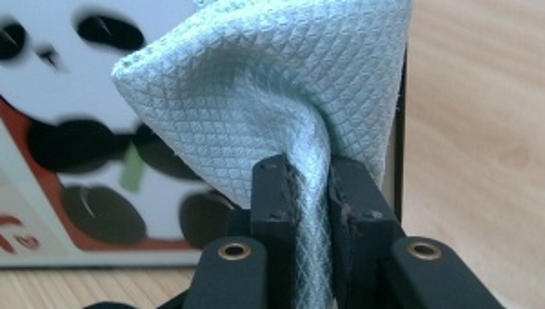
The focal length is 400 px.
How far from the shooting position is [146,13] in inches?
4.69

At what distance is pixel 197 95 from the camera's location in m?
0.089

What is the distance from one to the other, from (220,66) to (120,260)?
0.505 feet

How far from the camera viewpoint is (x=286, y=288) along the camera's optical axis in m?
0.077

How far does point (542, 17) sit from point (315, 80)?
0.240m

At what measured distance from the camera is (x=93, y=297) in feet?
0.680

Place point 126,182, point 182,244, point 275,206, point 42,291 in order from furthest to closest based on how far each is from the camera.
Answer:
point 42,291 → point 182,244 → point 126,182 → point 275,206

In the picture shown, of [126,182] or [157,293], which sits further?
[157,293]

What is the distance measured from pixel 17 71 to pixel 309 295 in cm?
12.4

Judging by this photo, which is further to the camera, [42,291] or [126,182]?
[42,291]

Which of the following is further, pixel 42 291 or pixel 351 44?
pixel 42 291

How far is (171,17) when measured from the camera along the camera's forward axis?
119mm

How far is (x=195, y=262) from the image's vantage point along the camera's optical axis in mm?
197

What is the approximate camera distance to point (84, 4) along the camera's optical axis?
0.119m

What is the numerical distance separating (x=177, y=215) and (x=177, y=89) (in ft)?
0.334

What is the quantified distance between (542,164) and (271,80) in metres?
0.174

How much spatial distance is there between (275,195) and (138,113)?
37 millimetres

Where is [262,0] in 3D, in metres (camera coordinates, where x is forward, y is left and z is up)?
(0.083, 0.002, 0.032)

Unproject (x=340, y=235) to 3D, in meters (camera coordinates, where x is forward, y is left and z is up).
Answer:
(0.079, -0.014, -0.016)

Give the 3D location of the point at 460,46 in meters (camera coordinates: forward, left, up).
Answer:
(0.250, -0.119, 0.068)

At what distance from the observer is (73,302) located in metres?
0.208

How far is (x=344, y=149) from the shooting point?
0.311 feet

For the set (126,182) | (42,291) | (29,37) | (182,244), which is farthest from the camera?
(42,291)
